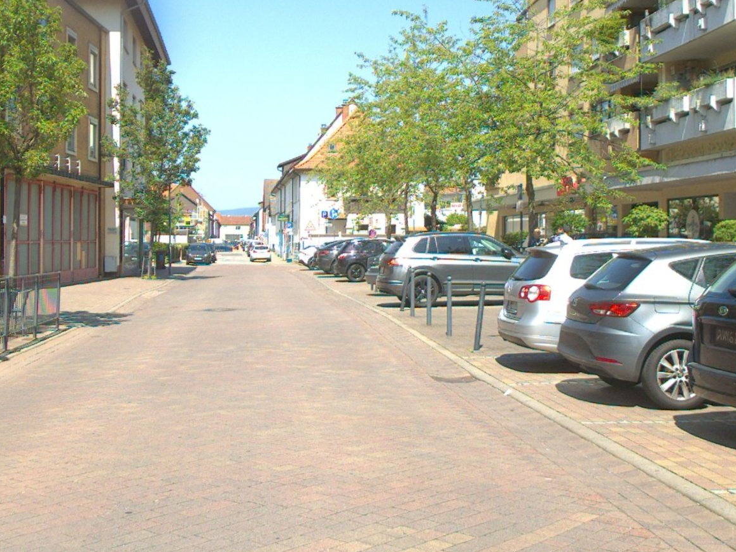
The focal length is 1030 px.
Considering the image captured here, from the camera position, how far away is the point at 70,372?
12.5 m

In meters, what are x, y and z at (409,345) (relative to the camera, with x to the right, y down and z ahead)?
(0.63, 1.02, 16.11)

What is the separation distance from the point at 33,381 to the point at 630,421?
668 cm

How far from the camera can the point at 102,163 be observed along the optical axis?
42.8 m

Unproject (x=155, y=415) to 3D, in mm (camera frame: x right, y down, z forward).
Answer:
(-1869, 1173, 8983)

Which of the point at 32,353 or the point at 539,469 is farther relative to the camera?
the point at 32,353

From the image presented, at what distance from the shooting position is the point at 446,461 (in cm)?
740

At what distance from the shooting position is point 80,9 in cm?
4301

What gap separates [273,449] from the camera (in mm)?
7477

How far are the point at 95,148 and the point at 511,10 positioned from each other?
63.3 feet

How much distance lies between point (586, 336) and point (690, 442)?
2362 mm

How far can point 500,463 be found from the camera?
740cm

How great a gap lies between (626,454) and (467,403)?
274 centimetres

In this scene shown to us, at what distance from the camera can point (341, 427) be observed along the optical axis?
8628 mm

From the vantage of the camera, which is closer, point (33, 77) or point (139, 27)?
point (33, 77)

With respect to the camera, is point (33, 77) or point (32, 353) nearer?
point (32, 353)

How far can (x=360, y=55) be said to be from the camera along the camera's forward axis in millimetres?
42823

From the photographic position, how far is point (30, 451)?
7389mm

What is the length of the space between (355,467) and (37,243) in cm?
2906

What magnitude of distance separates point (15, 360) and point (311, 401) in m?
5.85

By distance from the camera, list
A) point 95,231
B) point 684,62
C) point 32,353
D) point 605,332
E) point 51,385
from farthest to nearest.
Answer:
point 95,231 > point 684,62 > point 32,353 > point 51,385 > point 605,332

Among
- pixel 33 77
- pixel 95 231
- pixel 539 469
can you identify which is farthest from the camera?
pixel 95 231

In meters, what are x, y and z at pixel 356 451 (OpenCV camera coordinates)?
(-0.09, 1.22, 7.56)
